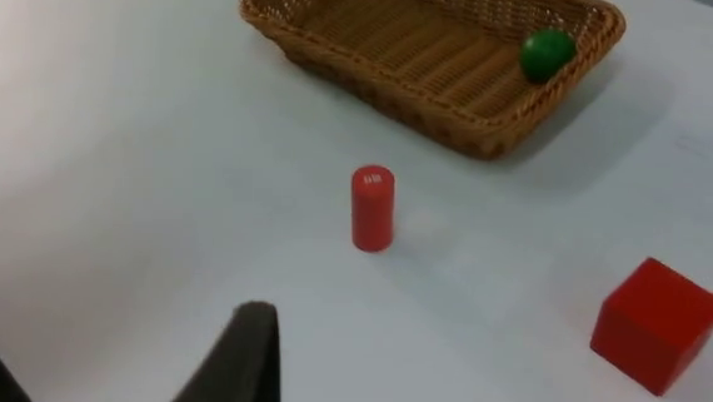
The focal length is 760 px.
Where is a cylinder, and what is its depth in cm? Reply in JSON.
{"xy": [373, 208], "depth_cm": 49.8}
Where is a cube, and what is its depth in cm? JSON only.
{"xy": [653, 323], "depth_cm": 41.8}
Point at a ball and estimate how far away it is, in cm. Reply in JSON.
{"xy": [548, 54], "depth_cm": 60.7}
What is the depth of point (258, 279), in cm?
51.7
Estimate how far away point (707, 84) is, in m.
0.650
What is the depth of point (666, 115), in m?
0.622
